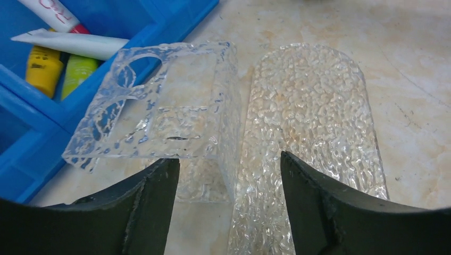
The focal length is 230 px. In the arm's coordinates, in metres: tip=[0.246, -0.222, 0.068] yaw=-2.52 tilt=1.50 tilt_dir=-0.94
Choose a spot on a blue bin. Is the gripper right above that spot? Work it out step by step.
Blue bin: at (40, 119)
Where the gripper would land: (239, 187)
Error right in the picture: about -0.149 m
Error up in the picture: about 0.039 m
Picture right, in the arm's axes = (cos(yaw), sin(yaw)) = (cos(-2.52), sin(-2.52)) = (-0.813, -0.582)
Picture up, in the arm's axes = (-sin(yaw), cos(yaw)) = (0.582, -0.813)
Move = error right * picture right + error up * picture up = -0.149 * (-0.813, -0.582) + 0.039 * (0.582, -0.813) = (0.144, 0.055) m
Target = tip + move = (0.246, -0.222) + (0.144, 0.055) = (0.390, -0.167) m
Length of the move = sqrt(0.144^2 + 0.055^2) = 0.154 m
Lined up (within 0.02 m)? 0.154 >= 0.02, so no
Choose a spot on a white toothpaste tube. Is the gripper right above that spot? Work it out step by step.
White toothpaste tube: at (98, 47)
Where the gripper would land: (239, 187)
Error right in the picture: about -0.161 m
Error up in the picture: about 0.167 m
Picture right, in the arm's axes = (cos(yaw), sin(yaw)) = (cos(-2.52), sin(-2.52)) = (-0.813, -0.582)
Picture up, in the arm's axes = (-sin(yaw), cos(yaw)) = (0.582, -0.813)
Move = error right * picture right + error up * picture up = -0.161 * (-0.813, -0.582) + 0.167 * (0.582, -0.813) = (0.228, -0.042) m
Target = tip + move = (0.246, -0.222) + (0.228, -0.042) = (0.474, -0.264) m
Length of the move = sqrt(0.228^2 + (-0.042)^2) = 0.232 m
Lined up (within 0.02 m)? 0.232 >= 0.02, so no
